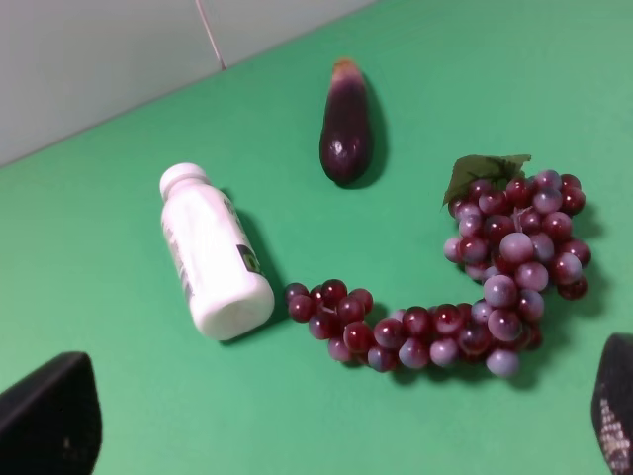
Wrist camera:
Operator: Could you estimate how far the spot at pixel (527, 274) is from the camera (cm)?
Robot: Around 31.5 centimeters
Operator: Could you estimate how far the spot at pixel (611, 165) is from the camera (cm)?
Robot: Around 41.9 centimeters
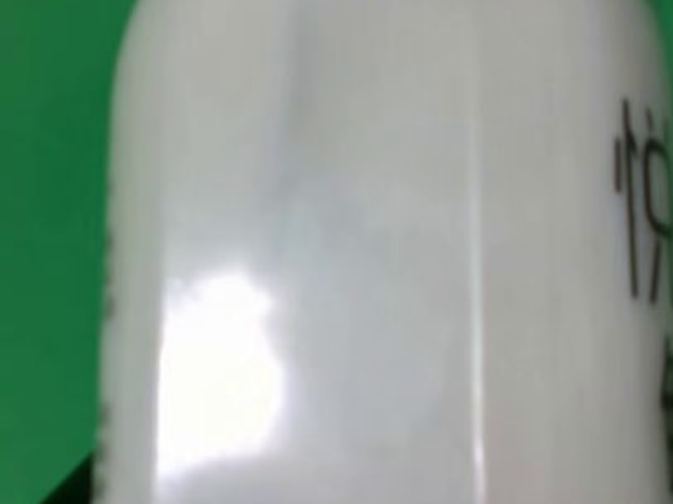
Operator: Could you estimate how far the spot at pixel (304, 166) is from the camera (cm)?
Robot: Around 7.2 centimeters
Operator: Could you estimate how far the spot at pixel (504, 352) is from the camera (cm)?
Robot: Around 7.0 centimeters
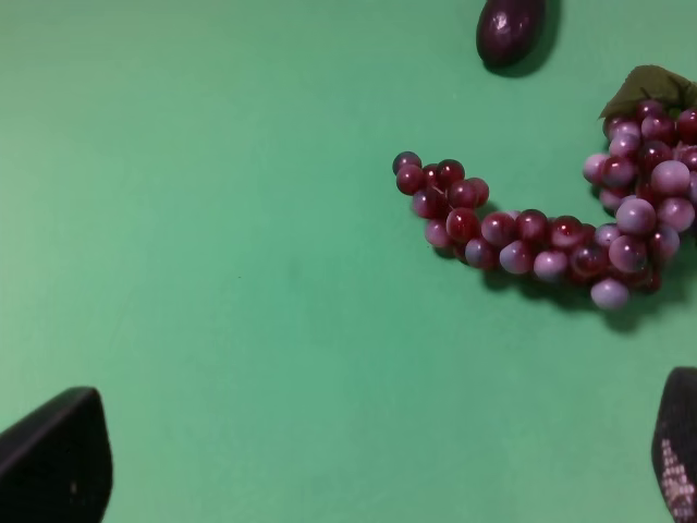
Operator: Could you estimate how far the spot at pixel (286, 34) is from the camera (cm)?
Robot: Around 49.7 centimeters
Operator: Could you estimate how far the spot at pixel (198, 262) is from the camera (cm)?
Robot: Around 37.3 centimeters
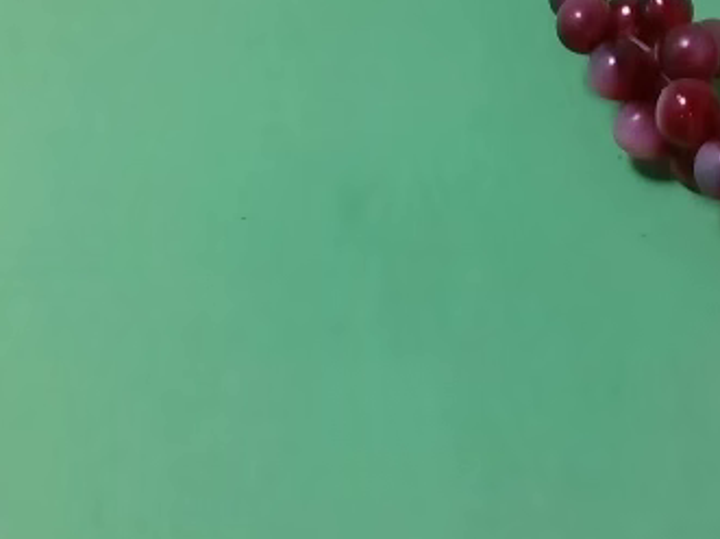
Operator: Could you estimate how far the spot at pixel (105, 155) is from the camera (cm)?
Robot: Around 38.9 centimeters
Operator: Could you estimate how far the spot at pixel (40, 20) is from the camera (cm)?
Robot: Around 42.4 centimeters
